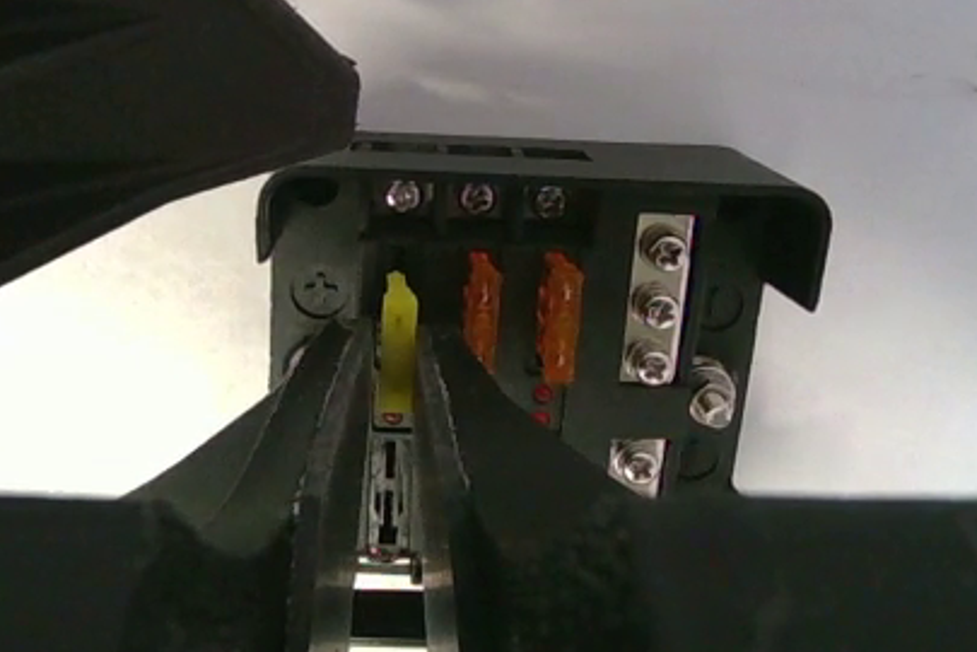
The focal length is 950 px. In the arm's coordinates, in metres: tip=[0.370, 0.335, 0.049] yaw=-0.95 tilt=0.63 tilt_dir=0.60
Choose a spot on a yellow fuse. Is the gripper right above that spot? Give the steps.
Yellow fuse: pixel (396, 317)
Going straight down, the gripper lands at: (371, 341)
Gap right in the image ≈ 0.003 m
Gap up in the image ≈ 0.006 m
Image right, in the arm's axes = (cos(yaw), sin(yaw)) = (cos(-0.95), sin(-0.95)) = (0.582, -0.813)
Image up, in the arm's axes = (-sin(yaw), cos(yaw)) = (0.813, 0.582)
Move = gap right × image right + gap up × image up = 0.003 × (0.582, -0.813) + 0.006 × (0.813, 0.582) = (0.007, 0.001) m
New position = tip + move = (0.370, 0.335) + (0.007, 0.001) = (0.377, 0.336) m
Length of the move = √(0.007² + 0.001²) = 0.007 m
Lined up (within 0.02 m)? 0.007 < 0.02, so yes
